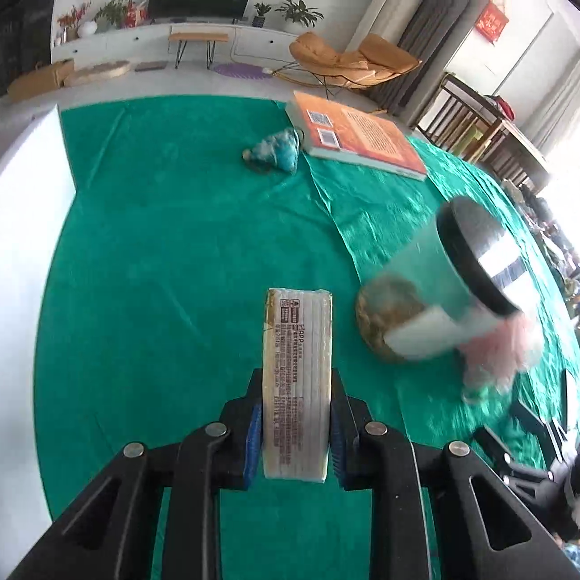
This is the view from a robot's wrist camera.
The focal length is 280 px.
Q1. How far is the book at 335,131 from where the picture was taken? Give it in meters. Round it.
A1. The book at 335,131 appears at a camera distance of 0.32 meters.

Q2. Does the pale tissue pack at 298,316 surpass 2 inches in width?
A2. no

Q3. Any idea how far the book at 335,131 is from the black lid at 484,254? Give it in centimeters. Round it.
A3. The direct distance between the book at 335,131 and the black lid at 484,254 works out to 29 centimeters.

